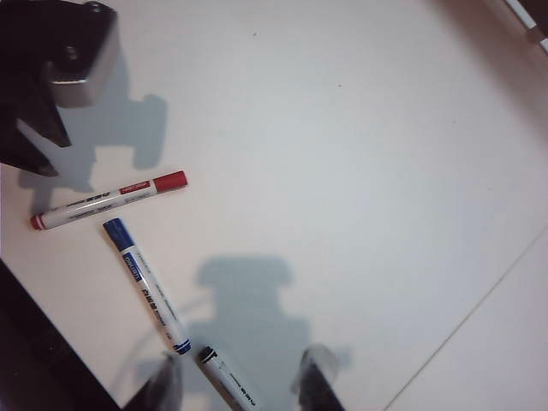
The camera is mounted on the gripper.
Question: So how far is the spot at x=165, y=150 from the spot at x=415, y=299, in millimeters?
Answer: 324 mm.

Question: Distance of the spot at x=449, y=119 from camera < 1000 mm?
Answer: Yes.

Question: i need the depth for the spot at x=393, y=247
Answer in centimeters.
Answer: 45.3 cm.

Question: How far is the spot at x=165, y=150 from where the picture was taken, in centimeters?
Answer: 41.0 cm.

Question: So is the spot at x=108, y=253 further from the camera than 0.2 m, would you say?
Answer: Yes.

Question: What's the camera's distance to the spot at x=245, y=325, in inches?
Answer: 15.6 in.

